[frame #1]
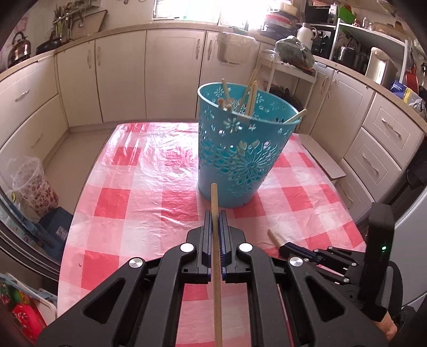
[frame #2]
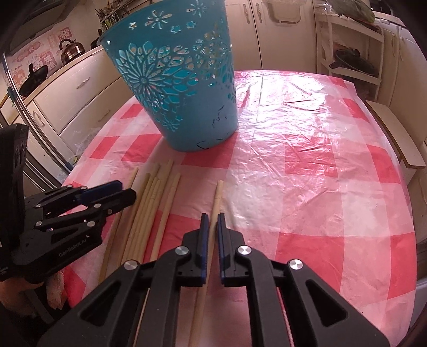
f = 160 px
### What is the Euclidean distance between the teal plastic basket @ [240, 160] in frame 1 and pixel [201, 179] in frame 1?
~87mm

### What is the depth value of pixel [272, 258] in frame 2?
~101mm

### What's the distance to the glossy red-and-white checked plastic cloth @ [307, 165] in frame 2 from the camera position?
~138mm

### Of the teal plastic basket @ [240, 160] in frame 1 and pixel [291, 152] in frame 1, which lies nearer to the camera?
The teal plastic basket @ [240, 160] in frame 1

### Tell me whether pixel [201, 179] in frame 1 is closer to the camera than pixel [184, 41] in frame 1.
Yep

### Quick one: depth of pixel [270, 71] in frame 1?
~787mm

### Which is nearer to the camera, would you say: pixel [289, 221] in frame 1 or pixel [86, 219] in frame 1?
Pixel [86, 219] in frame 1

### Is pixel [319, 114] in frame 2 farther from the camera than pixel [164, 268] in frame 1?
Yep

